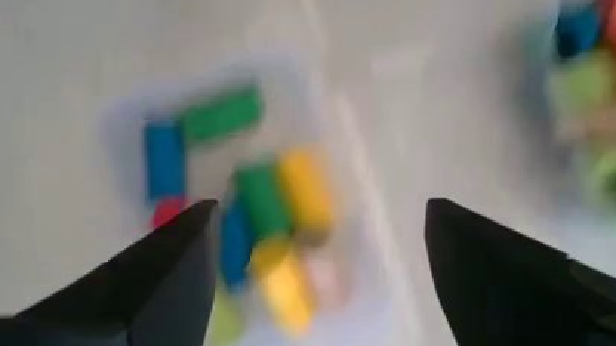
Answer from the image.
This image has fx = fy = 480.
* **the surface at x=425, y=105 range from camera (mm):** 403
* **distance between the surface at x=286, y=89 and the surface at x=425, y=105 (mm):** 115
* **camera-to-surface at x=511, y=135 distance (mm):** 410
* **the surface at x=14, y=107 z distance from camera (mm):** 365
* **the surface at x=304, y=259 z-depth (mm):** 324
